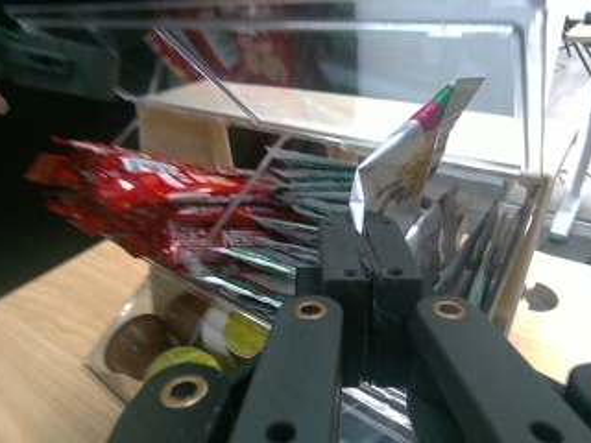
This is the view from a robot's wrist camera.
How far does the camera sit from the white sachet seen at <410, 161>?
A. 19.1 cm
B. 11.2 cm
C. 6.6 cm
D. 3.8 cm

B. 11.2 cm

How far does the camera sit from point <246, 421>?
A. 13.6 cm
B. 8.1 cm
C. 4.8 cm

C. 4.8 cm

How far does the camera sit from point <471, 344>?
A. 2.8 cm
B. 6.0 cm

B. 6.0 cm

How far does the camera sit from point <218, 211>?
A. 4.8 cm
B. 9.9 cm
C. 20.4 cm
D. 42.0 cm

C. 20.4 cm

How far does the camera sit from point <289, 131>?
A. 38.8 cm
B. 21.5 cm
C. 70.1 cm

B. 21.5 cm

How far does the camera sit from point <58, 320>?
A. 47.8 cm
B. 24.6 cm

A. 47.8 cm

